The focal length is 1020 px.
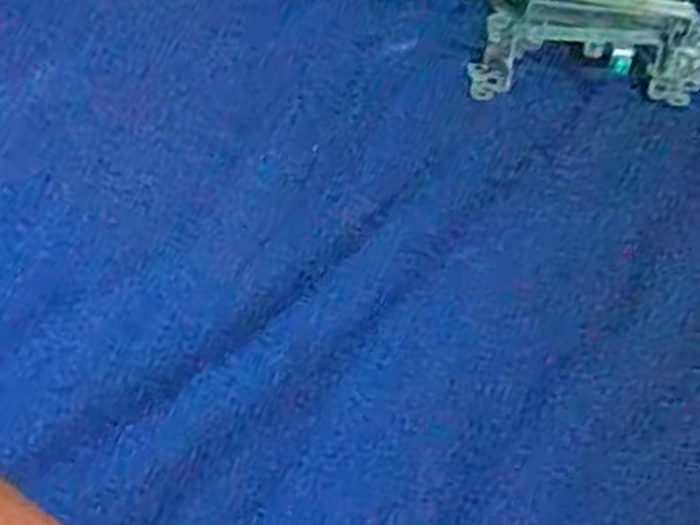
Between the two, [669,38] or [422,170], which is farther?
[422,170]

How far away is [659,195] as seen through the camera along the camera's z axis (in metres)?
0.54

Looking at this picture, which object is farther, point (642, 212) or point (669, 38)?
point (642, 212)

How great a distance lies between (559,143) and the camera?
53.7 centimetres

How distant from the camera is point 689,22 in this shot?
0.49 meters

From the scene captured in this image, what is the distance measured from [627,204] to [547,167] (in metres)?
0.05

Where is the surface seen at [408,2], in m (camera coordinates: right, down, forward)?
(0.032, -0.142, 0.557)

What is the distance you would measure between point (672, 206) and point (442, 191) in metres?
0.12

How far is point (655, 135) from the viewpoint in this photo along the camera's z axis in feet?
1.70

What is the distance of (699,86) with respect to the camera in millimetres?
500

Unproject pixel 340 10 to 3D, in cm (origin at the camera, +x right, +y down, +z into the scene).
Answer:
(-0.5, -14.1, 57.4)

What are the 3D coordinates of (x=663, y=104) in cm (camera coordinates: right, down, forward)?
(15.6, -7.8, 50.6)

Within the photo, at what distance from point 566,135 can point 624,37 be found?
0.07 m

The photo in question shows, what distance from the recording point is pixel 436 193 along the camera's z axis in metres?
0.57

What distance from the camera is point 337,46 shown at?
0.57 metres

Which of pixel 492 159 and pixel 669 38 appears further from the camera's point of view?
pixel 492 159

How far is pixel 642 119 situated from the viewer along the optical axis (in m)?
0.52

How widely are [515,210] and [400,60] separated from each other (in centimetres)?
10.5

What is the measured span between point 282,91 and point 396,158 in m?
0.09

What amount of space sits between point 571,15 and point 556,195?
0.10 m

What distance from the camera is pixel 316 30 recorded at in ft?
1.91
